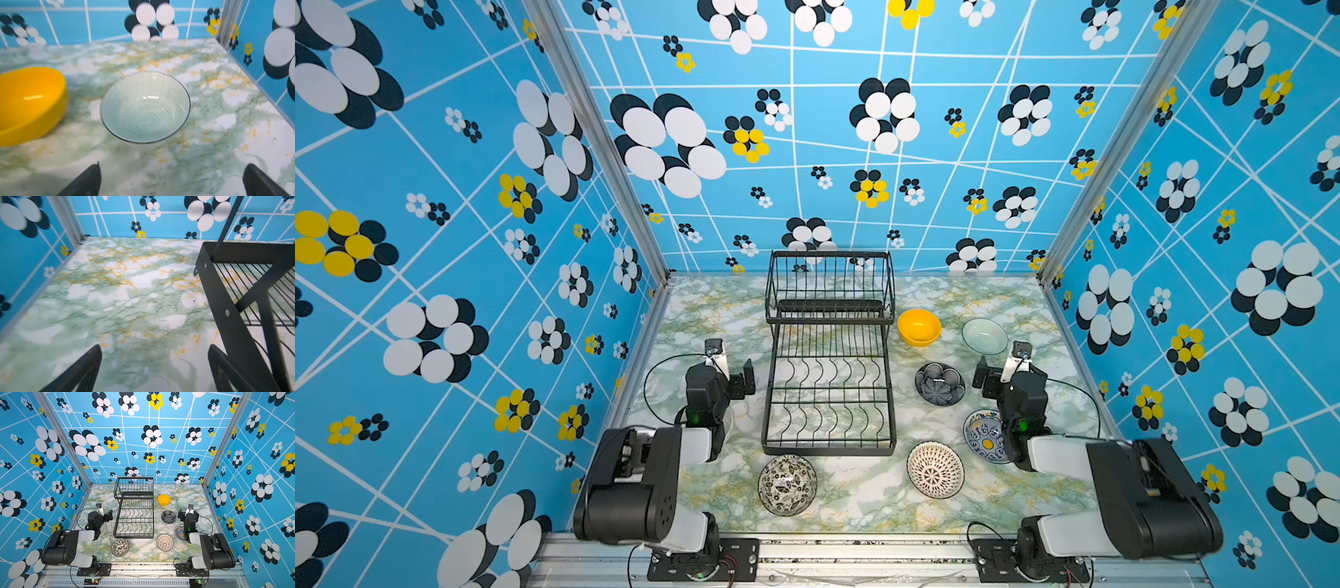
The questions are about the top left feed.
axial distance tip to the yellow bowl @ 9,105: 0.114 m
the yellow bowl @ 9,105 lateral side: left
